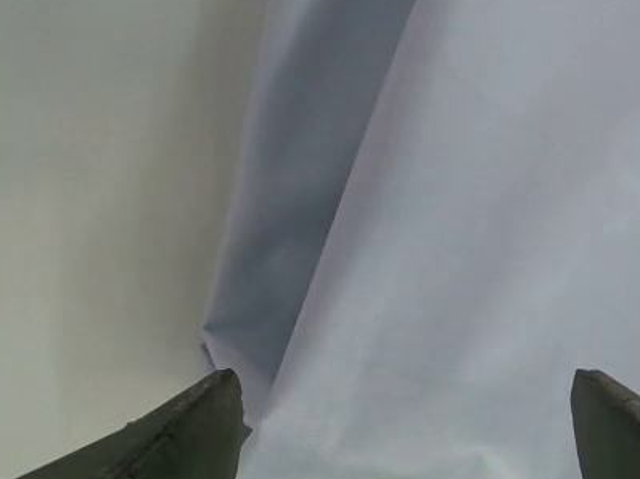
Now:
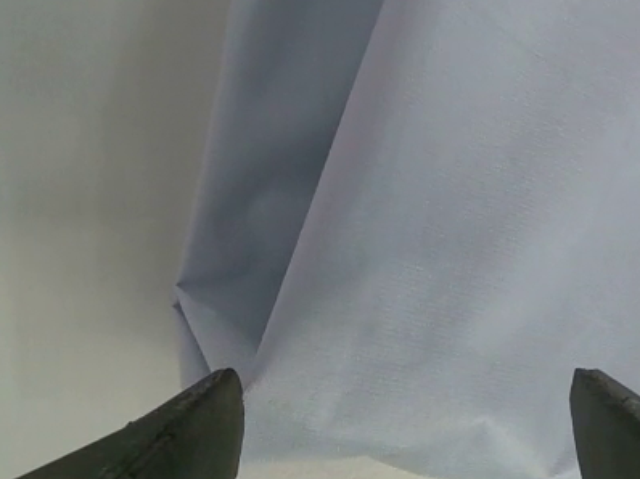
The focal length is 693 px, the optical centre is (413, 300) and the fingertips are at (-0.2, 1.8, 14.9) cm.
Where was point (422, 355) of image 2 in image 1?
[422, 388]
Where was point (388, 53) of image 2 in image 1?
[382, 126]
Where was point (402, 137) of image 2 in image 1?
[395, 197]
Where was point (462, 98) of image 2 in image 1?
[447, 163]
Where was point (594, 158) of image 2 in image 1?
[573, 212]
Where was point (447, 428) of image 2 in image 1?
[446, 456]
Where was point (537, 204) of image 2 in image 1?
[521, 254]
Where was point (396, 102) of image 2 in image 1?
[389, 167]
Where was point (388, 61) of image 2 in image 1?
[382, 133]
